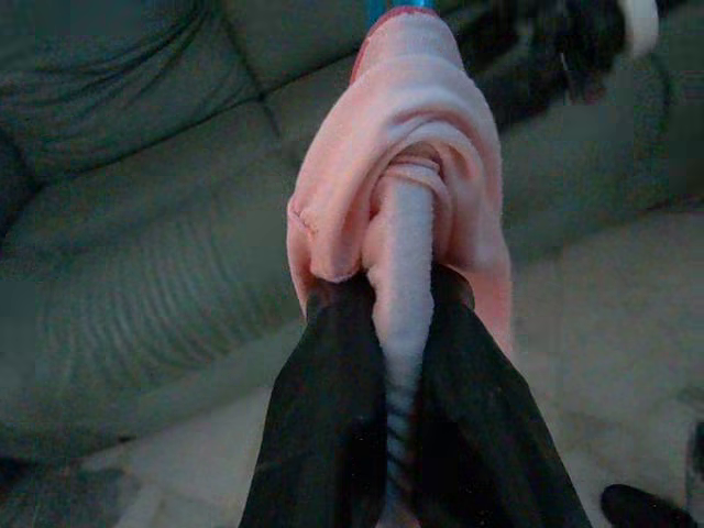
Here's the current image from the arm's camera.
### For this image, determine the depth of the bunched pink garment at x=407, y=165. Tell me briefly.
Somewhere near 6.8 cm.

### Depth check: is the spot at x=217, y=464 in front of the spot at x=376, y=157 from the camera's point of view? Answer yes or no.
No.

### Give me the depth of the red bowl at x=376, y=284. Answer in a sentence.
I can't find the red bowl in this picture.

